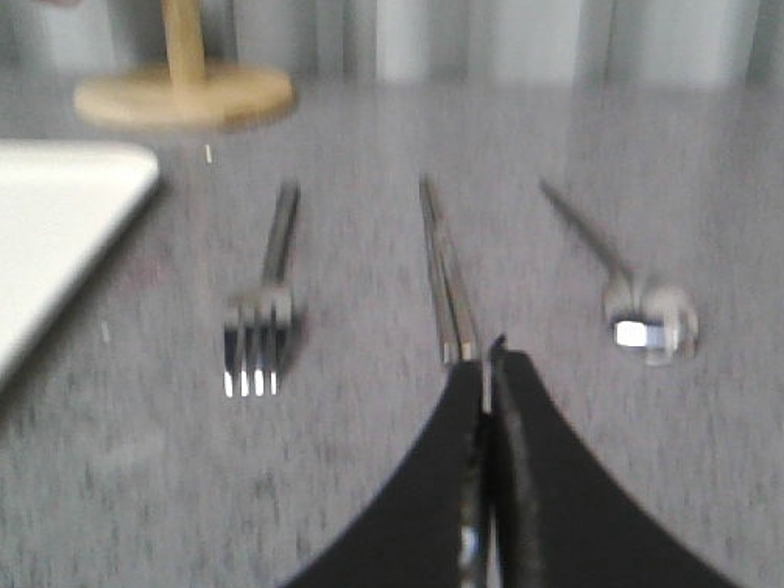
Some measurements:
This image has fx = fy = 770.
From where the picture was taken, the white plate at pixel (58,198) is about forty centimetres away.
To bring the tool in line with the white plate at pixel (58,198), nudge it left.
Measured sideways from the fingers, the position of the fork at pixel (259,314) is nine centimetres left.
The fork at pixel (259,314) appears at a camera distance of twenty-nine centimetres.
